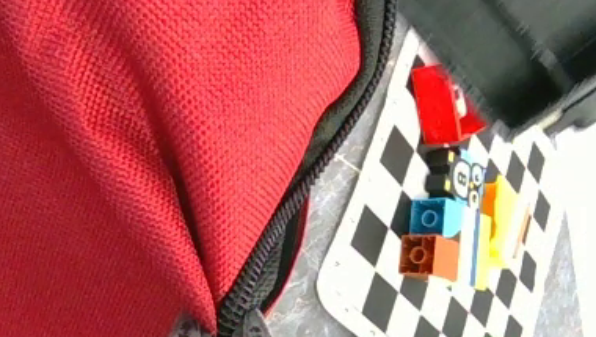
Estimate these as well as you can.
farther from camera: the surface at [388, 228] or the surface at [151, 239]? Answer: The surface at [388, 228].
Compared with the surface at [134, 2], is the surface at [156, 325] closer to the camera? Yes or no? Answer: No.
Find the real distance, not the image one, between the surface at [134, 2] and the surface at [388, 228]. A rough figure will do. Answer: 18 inches.
Which is nearer to us in this shot, the surface at [447, 110] or the surface at [460, 35]? Answer: The surface at [460, 35].
Check whether the distance from the camera to the surface at [47, 72] exceeds 2 inches. Yes or no? Answer: Yes.
Kindly provide the distance between the surface at [156, 325] and the surface at [460, 35]. A rough figure will do. Answer: 5 inches.
Judging from the image, how far is the surface at [447, 110] from the surface at [47, 72]? A rough figure will do. Answer: 19 inches.
